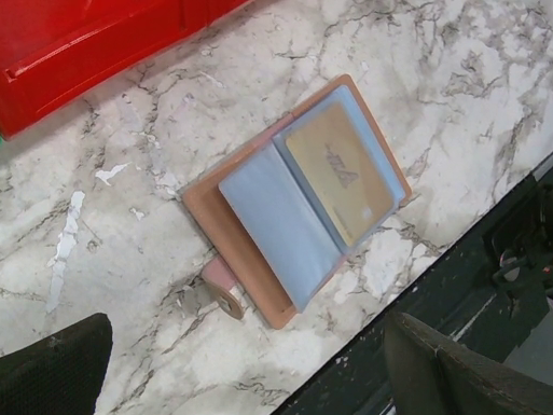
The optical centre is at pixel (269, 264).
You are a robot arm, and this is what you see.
Please provide the camera-relative position of the gold card as an (x, y, z) triple in centimetres, using the convention x right, y down, z forward.
(3.6, -8.1, 31.1)

